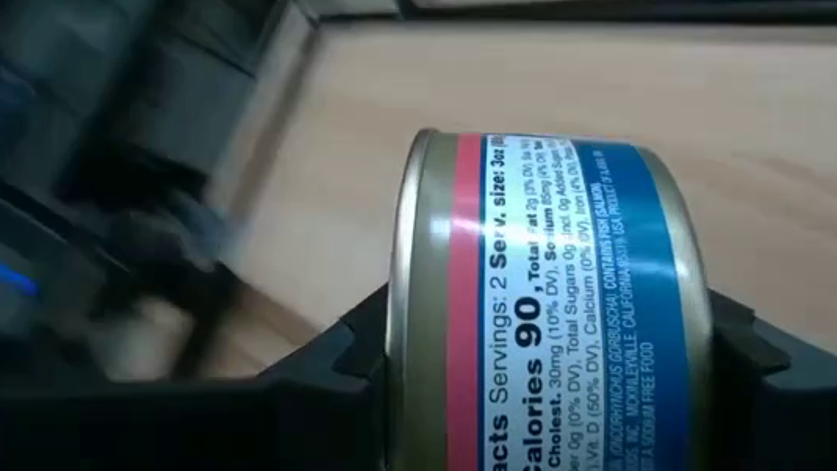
Question: In a straight line, how far is the held tin near <551, 299> from the fingertips, in centimeters? Leave out the unit.
Answer: 4.1

